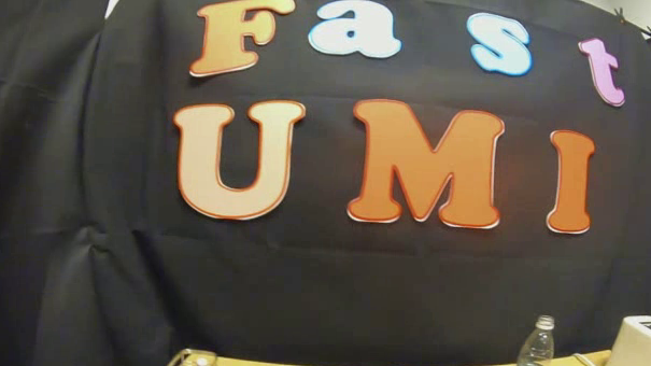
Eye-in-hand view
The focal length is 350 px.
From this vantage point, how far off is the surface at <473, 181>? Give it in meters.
0.72 meters
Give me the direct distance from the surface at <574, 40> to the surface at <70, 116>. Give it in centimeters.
138 centimeters
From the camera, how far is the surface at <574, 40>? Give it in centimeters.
74 centimeters
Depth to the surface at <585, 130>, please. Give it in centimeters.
70 centimeters
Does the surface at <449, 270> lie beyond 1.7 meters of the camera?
no
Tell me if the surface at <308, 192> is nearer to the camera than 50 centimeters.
no
